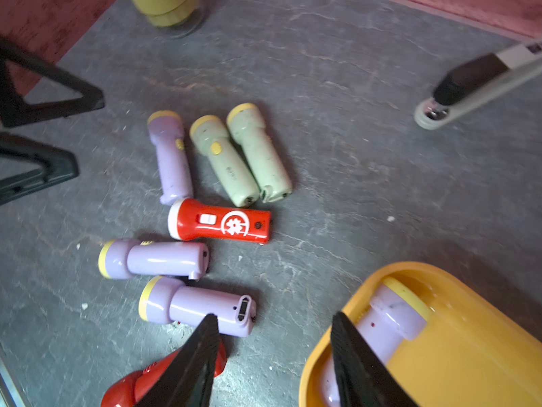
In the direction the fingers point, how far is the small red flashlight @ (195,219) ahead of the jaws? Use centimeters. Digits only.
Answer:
16.2
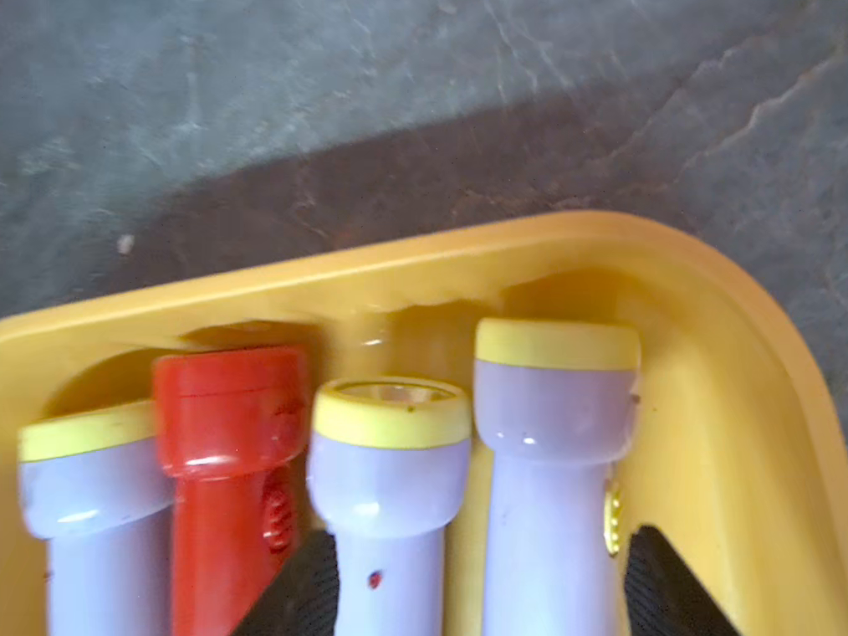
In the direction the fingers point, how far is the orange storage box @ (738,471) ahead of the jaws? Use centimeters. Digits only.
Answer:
5.7
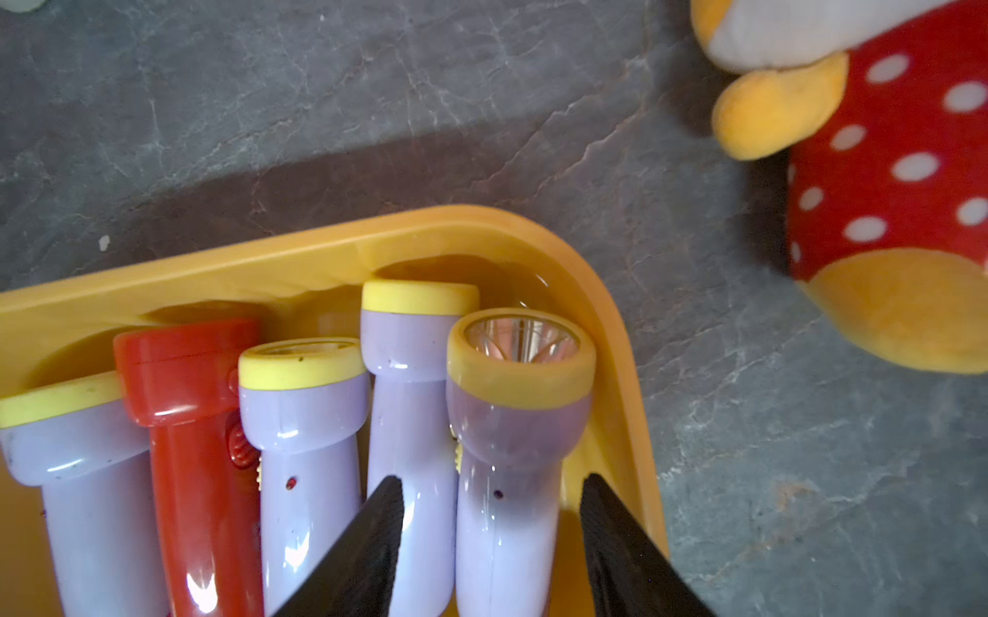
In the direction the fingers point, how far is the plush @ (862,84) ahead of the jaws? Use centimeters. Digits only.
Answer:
6.9
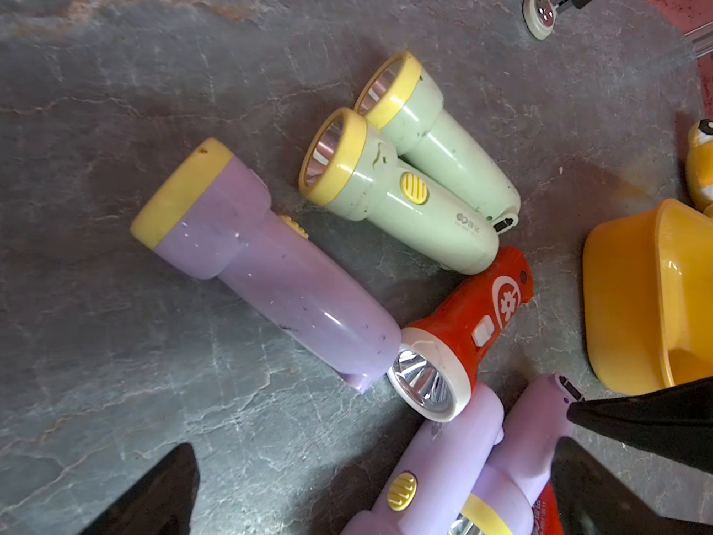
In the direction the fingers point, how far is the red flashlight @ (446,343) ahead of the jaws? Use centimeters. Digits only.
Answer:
8.0
